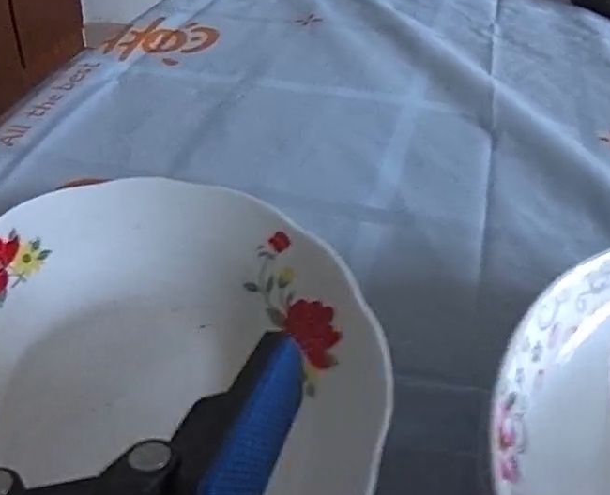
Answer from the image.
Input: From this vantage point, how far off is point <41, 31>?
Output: around 79.5 inches
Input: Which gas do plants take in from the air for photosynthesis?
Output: Carbon dioxide
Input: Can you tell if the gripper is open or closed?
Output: I can't tell for sure, because only part of the gripper is in view.
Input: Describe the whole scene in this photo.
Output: A white plate with red and yellow flowers sits on a table covered with a grayish-blue cloth that has orange lettering on it. Part of another white dish with a pink floral rim shows at the right edge. A black and blue gripper part reaches in over the first plate from the bottom.
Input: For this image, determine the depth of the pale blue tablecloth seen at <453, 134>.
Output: around 11.7 inches
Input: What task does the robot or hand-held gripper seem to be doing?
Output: Probably handling plates on a table
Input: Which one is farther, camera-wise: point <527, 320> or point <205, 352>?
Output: point <205, 352>
